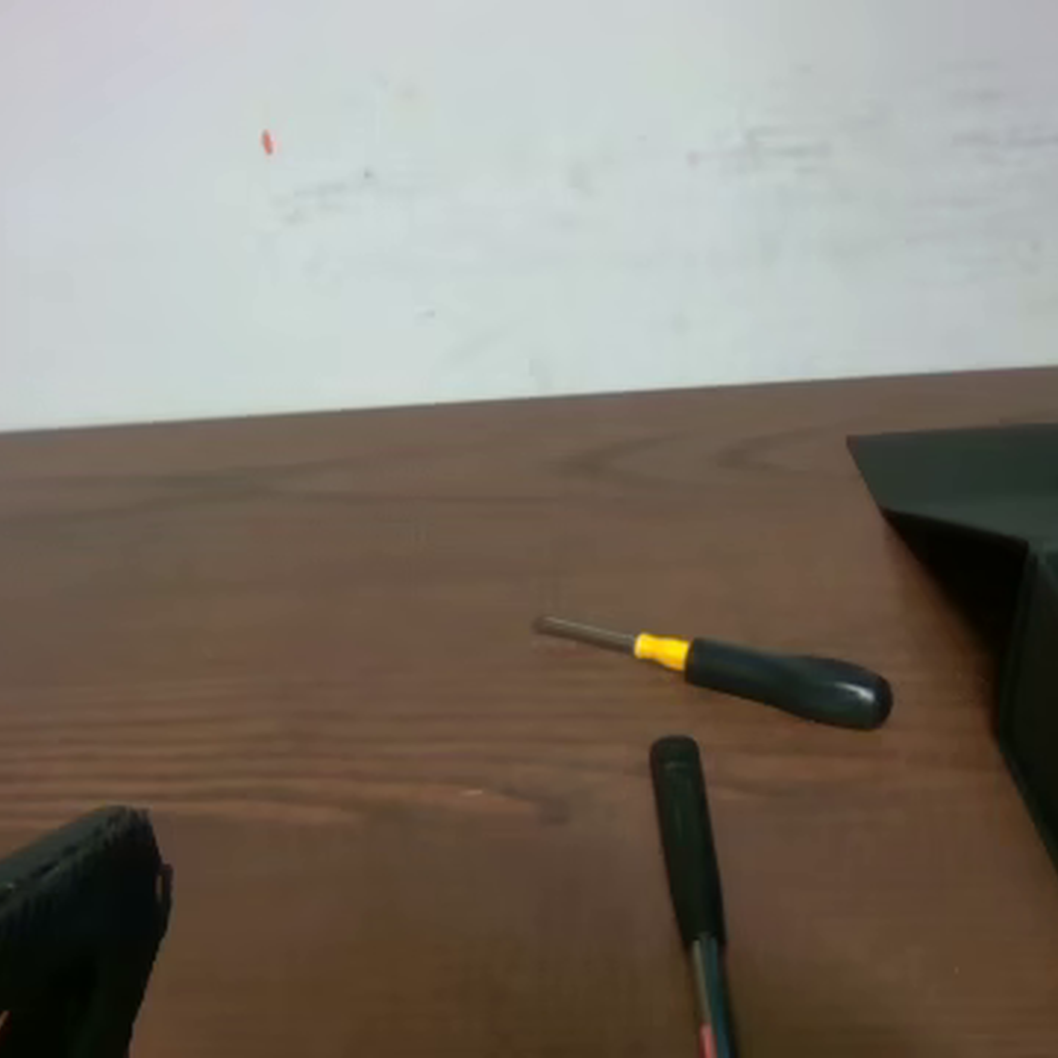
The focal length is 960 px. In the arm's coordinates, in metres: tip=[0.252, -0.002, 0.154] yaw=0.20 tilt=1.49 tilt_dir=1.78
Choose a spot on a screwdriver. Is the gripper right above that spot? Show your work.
Screwdriver: at (821, 689)
Spot straight below the gripper: below the picture
Error right in the picture ≈ 0.059 m
Error up in the picture ≈ 0.202 m
Picture right, in the arm's axes = (cos(yaw), sin(yaw)) = (cos(0.20), sin(0.20)) = (0.980, 0.199)
Picture up, in the arm's axes = (-sin(yaw), cos(yaw)) = (-0.199, 0.980)
Move = error right × picture right + error up × picture up = 0.059 × (0.980, 0.199) + 0.202 × (-0.199, 0.980) = (0.018, 0.210) m
Target = tip + move = (0.252, -0.002) + (0.018, 0.210) = (0.270, 0.208) m
Distance to move = √(0.018² + 0.210²) = 0.211 m
Lined up (within 0.02 m)? 0.211 ≥ 0.02, so no
